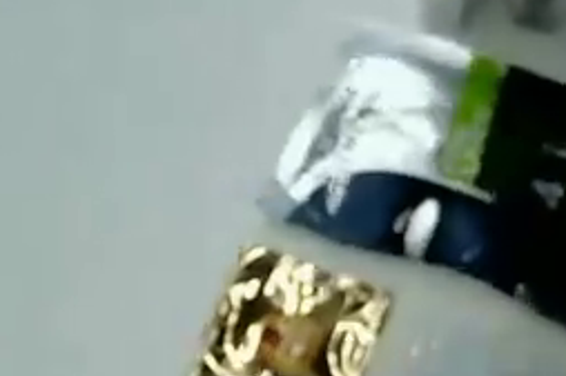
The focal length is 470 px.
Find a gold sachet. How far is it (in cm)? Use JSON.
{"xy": [295, 325], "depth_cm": 18.0}
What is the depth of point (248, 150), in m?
0.213
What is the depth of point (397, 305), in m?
0.178
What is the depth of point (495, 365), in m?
0.163
